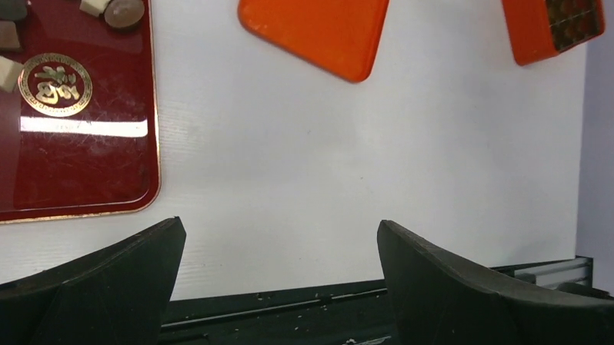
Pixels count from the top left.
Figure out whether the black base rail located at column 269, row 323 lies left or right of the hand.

left

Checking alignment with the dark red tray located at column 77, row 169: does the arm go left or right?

left

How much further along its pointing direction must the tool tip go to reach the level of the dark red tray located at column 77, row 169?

about 0.123 meters

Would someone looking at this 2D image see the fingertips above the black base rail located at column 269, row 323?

yes

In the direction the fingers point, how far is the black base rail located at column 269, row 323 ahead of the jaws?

about 0.044 meters

